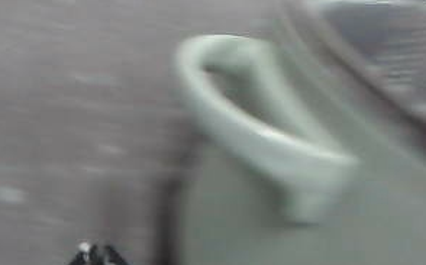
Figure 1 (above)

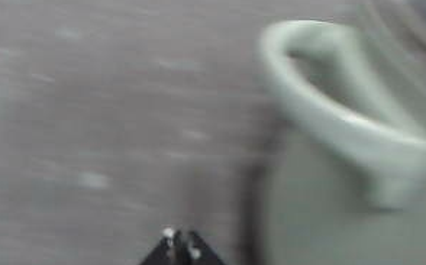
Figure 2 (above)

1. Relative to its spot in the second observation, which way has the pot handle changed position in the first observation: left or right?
left
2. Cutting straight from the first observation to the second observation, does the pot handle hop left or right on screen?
right
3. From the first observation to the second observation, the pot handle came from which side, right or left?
left
